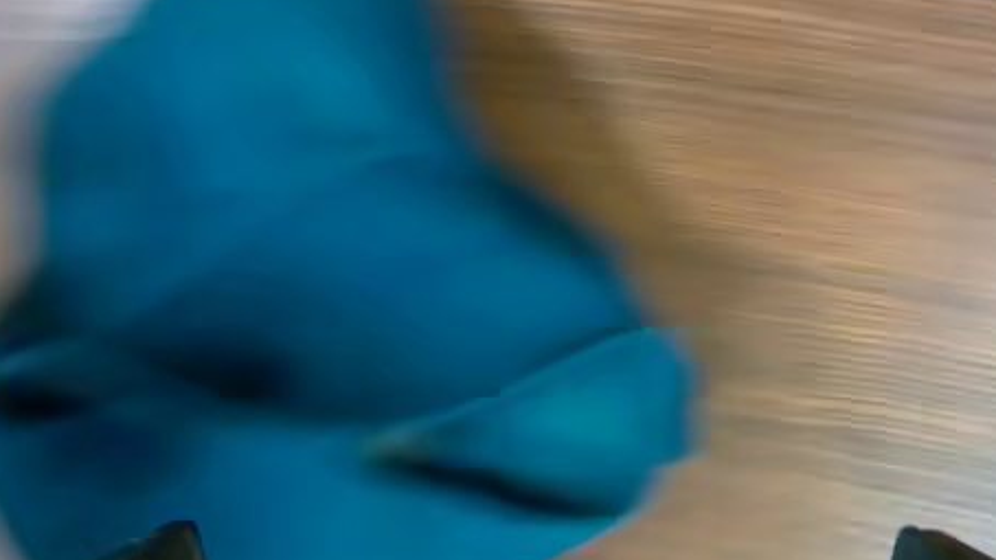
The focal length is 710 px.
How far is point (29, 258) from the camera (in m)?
0.284
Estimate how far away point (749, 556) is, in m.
0.274
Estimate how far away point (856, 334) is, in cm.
25.3
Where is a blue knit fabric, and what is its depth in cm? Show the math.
Position in the image: (323, 354)
Edges: (18, 540), (521, 189)
Span in the image = √((521 − 18)² + (540 − 189)²) = 613 px
True span ≈ 24.3 cm
Distance from the camera = focal length × true span ÷ span in the image = 710 × 24.3 ÷ 613 = 28.1 cm
